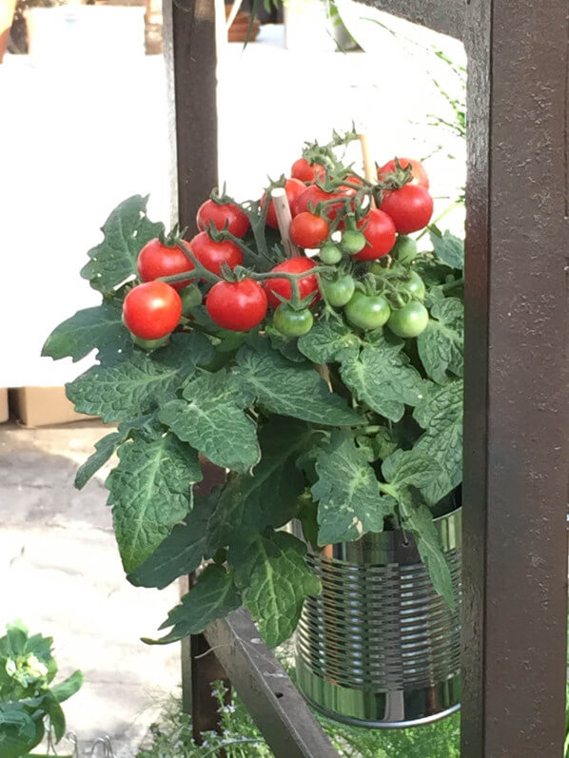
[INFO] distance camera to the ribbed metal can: 118.8 centimeters
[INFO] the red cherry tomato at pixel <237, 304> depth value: 108.4 centimeters
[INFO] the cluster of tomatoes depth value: 108.6 centimeters
